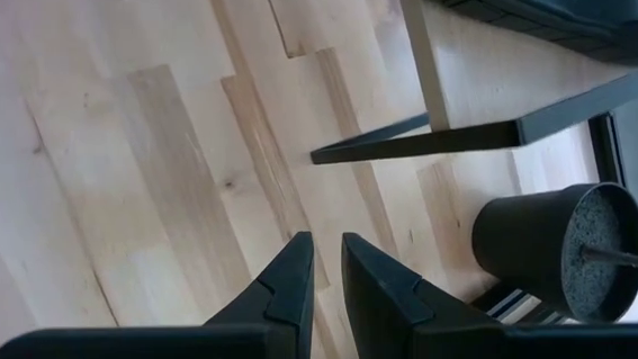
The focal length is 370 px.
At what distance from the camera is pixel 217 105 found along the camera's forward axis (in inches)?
10.32

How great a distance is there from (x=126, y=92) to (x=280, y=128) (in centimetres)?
11.0

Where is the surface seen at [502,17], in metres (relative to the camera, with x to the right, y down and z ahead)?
(0.079, -0.070, 0.161)

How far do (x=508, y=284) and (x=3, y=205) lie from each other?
419mm

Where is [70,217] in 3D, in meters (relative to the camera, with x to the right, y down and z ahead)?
(-0.157, 0.024, 0.222)

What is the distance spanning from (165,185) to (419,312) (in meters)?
0.223

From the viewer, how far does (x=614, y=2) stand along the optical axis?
0.171 m

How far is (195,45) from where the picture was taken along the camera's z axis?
0.254 meters

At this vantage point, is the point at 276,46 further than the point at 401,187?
No

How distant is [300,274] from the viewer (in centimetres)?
7.7

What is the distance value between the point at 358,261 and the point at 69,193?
0.707 feet

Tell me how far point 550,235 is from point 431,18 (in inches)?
9.01

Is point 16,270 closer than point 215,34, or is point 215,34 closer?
point 16,270

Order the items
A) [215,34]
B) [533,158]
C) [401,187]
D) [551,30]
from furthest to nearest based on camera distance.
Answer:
[533,158], [401,187], [215,34], [551,30]

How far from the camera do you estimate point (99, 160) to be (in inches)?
9.00

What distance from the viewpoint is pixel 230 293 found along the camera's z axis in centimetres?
26.8

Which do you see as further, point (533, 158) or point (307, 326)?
point (533, 158)

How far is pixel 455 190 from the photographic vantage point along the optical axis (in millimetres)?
367

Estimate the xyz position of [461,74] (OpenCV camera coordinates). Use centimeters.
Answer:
(6.3, -4.6, 16.5)

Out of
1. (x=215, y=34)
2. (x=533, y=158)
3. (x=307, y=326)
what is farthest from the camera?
(x=533, y=158)

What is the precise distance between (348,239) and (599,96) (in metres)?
0.139

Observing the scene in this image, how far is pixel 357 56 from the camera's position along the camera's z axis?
0.314 m

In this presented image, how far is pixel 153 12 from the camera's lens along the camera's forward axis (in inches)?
9.52
